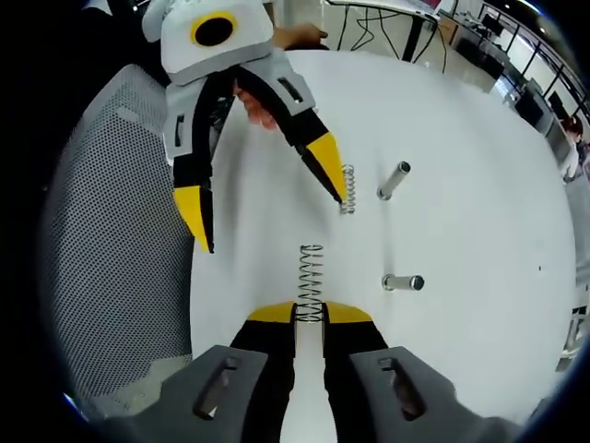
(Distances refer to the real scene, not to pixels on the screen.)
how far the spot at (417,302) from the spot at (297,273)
Close to 12.9 cm.

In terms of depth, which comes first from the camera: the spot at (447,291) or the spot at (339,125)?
The spot at (447,291) is nearer the lens.

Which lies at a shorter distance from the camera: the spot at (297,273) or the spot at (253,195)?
Pretty sure it's the spot at (297,273).

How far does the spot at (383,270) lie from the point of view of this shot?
About 17.6 cm.

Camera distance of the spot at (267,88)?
About 11.5 cm.

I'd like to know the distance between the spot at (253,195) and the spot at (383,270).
Somewhere around 15.9 cm.

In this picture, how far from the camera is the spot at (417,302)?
About 16.3 cm.

